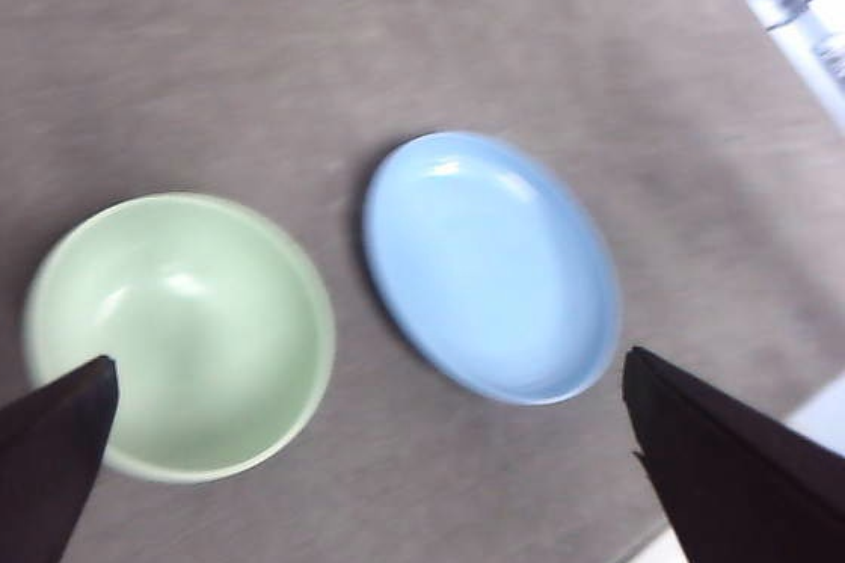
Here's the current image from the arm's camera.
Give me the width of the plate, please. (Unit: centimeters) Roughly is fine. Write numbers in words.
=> twenty centimetres
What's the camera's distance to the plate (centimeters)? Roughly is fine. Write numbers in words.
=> forty-nine centimetres
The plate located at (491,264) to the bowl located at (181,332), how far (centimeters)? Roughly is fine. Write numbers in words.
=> twenty-two centimetres
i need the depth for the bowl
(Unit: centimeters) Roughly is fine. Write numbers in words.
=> thirty-six centimetres
